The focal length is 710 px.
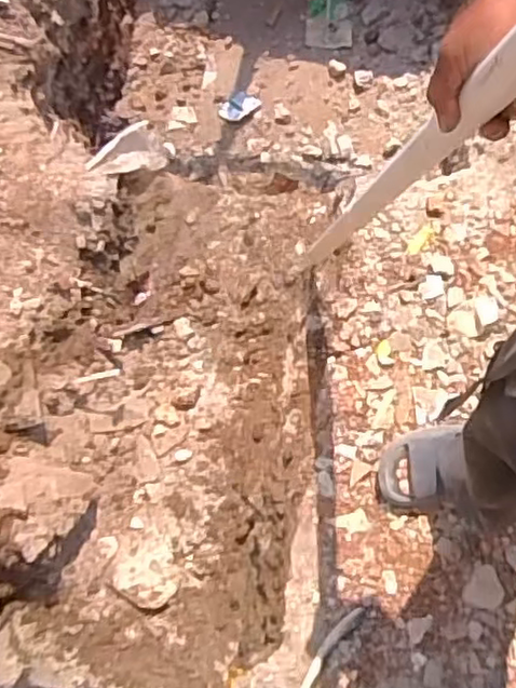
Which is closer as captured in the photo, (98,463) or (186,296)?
(98,463)

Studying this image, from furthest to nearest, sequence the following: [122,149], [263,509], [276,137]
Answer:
[276,137], [122,149], [263,509]

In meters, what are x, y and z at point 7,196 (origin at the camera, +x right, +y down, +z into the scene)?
(-0.443, -0.270, 1.282)

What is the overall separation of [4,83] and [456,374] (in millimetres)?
1032

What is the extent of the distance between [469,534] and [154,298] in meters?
0.741

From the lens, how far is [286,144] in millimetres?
1949

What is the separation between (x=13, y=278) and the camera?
1.286 metres

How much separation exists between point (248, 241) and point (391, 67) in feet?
2.834

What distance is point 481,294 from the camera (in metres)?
1.208

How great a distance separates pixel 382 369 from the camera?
118.6 centimetres

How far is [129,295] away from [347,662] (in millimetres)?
760

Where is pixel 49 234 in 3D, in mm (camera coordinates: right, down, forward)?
(-378, -205, 1315)

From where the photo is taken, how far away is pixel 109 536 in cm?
133.4

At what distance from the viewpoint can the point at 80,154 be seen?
1391mm

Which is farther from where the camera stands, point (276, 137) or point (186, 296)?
point (276, 137)

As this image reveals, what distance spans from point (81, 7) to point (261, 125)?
0.557 metres

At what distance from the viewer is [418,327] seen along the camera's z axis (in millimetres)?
1201

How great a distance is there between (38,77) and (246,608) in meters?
1.131

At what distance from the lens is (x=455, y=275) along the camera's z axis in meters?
1.227

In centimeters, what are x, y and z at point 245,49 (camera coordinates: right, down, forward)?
(-3.3, -86.5, 200.1)

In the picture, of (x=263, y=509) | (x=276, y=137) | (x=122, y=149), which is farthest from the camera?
(x=276, y=137)

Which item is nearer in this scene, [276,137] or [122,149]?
[122,149]

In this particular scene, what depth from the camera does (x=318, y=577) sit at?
1.109 meters
